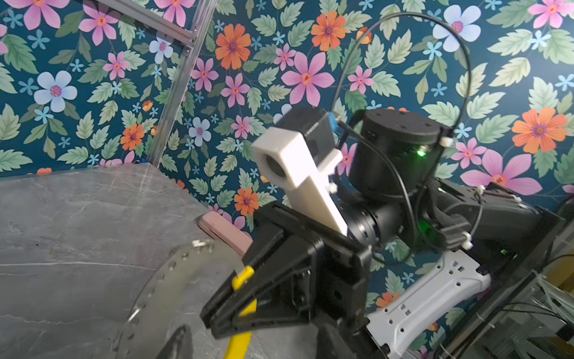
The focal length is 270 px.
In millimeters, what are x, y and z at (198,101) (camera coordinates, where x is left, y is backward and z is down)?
(295, -864, -238)

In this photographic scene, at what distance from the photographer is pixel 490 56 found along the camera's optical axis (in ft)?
2.109

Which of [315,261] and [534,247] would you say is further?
[534,247]

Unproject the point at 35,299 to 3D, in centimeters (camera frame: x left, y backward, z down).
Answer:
(37.1, -35.6, 16.6)

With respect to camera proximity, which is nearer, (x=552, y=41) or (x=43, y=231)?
(x=43, y=231)

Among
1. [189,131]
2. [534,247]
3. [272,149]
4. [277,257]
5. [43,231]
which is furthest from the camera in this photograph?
[189,131]

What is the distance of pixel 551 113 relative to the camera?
2.067 feet

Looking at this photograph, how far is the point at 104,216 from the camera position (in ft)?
1.852

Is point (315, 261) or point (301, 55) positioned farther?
point (301, 55)

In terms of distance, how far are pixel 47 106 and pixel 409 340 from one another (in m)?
0.822

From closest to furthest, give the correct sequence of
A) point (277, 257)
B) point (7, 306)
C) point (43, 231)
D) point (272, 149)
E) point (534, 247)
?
point (272, 149)
point (277, 257)
point (7, 306)
point (534, 247)
point (43, 231)

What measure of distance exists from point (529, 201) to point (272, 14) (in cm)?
74.9

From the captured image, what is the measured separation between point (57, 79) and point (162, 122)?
0.348m

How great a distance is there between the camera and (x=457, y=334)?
69.7cm

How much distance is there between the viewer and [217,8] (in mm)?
806

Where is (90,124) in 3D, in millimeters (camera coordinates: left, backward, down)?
(514, -654, -134)

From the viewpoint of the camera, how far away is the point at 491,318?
0.665 m

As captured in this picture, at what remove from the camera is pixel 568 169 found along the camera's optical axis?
2.084ft

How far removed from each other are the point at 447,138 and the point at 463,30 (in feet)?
1.750

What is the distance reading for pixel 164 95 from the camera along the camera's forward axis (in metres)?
0.844

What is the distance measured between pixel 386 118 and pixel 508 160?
57.4 centimetres

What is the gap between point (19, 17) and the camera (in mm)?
436

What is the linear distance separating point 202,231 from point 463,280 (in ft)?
1.863
